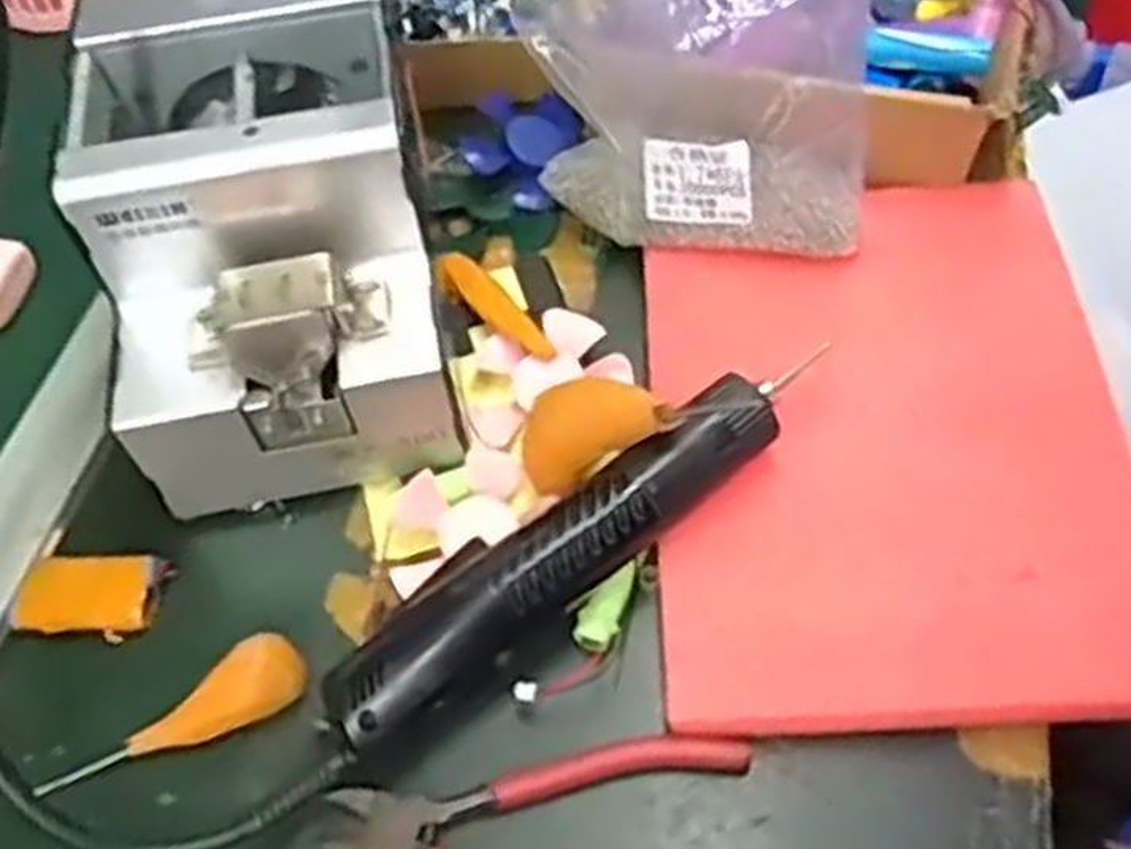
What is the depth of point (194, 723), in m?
0.41
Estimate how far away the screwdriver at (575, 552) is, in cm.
44.3
